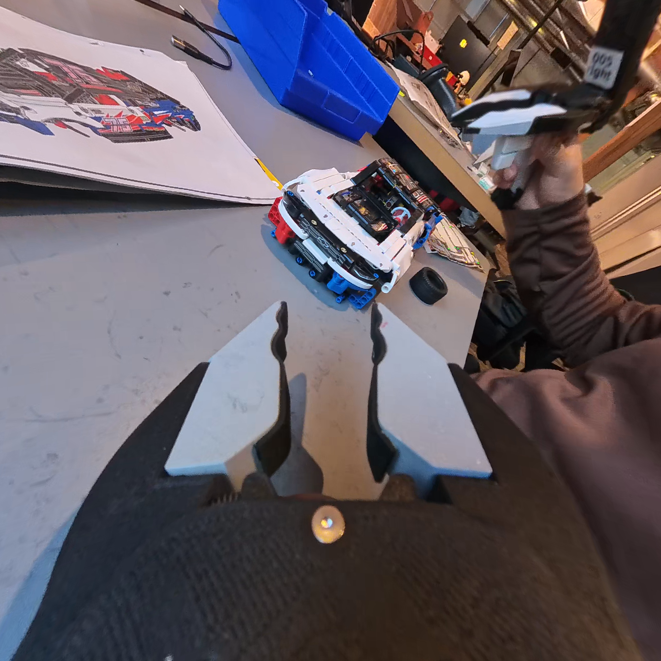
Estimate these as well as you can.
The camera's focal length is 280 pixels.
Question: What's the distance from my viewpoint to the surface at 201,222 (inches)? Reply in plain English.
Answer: The surface at 201,222 is at a depth of 8.1 inches.

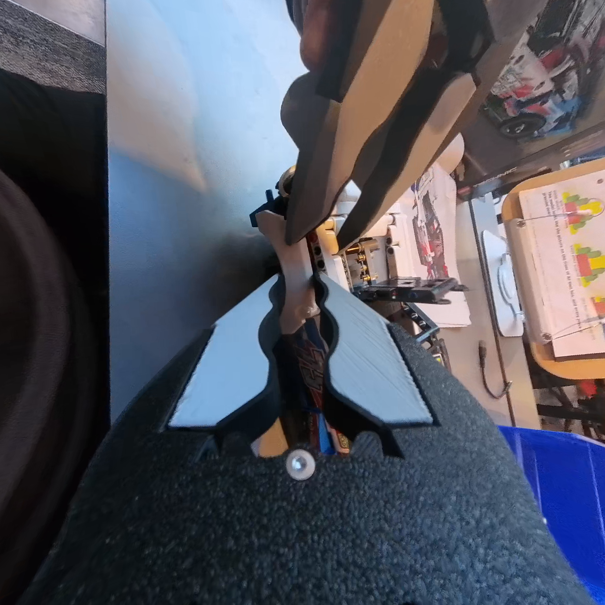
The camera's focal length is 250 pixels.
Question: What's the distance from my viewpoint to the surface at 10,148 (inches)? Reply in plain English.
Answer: The surface at 10,148 is at a depth of 7.3 inches.

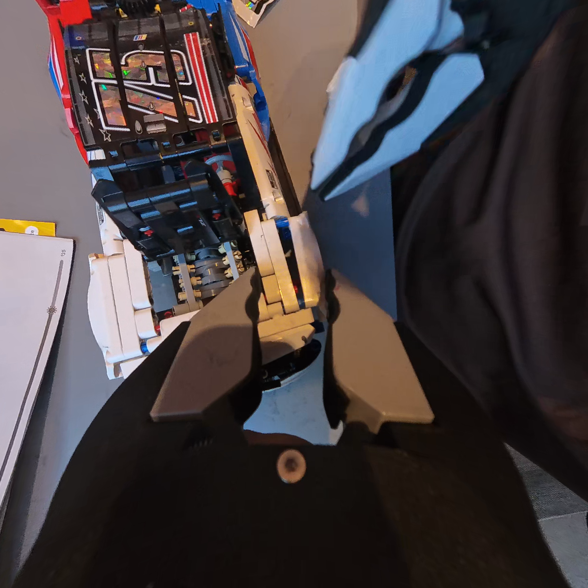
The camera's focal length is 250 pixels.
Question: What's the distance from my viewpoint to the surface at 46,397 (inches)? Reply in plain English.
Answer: The surface at 46,397 is at a depth of 6.9 inches.

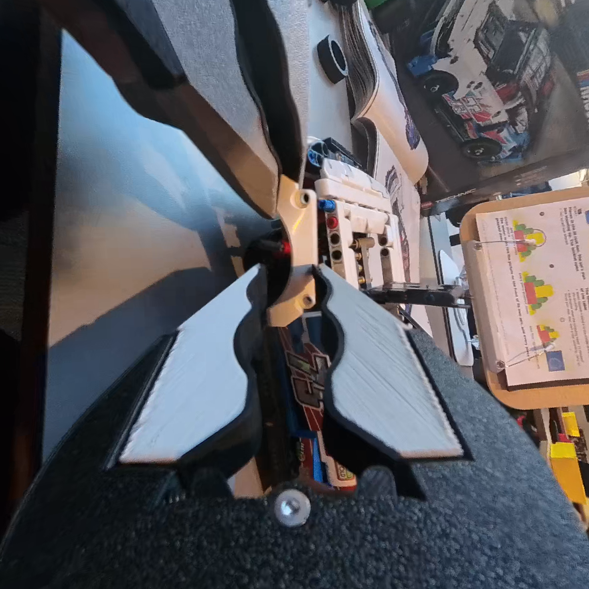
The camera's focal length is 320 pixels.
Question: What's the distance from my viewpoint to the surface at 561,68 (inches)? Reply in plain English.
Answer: The surface at 561,68 is at a depth of 17.3 inches.

